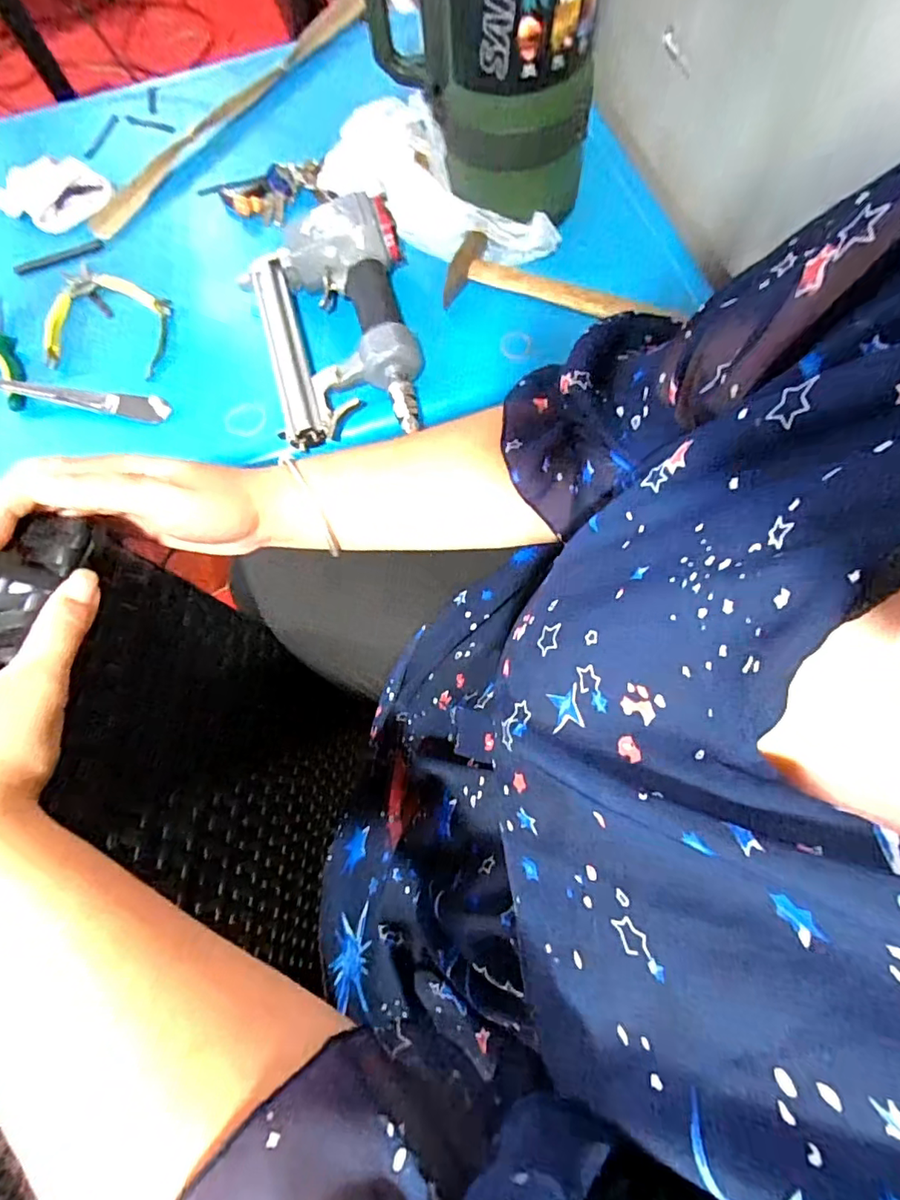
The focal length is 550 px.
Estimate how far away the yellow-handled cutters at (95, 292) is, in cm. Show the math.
Opposite edges: (44, 322), (171, 322)
Real size ≈ 13.2 cm
Size in the image = 171 - 44 = 127 px
Distance = focal length · real size / size in the image = 550 · 13.2 / 127 = 57.2 cm
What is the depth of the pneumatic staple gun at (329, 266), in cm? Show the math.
Opposite edges: (353, 194), (405, 433)
Real size ≈ 23.2 cm
Size in the image = √((405 - 353)² + (433 - 194)²) = 245 px
Distance = focal length · real size / size in the image = 550 · 23.2 / 245 = 52.1 cm
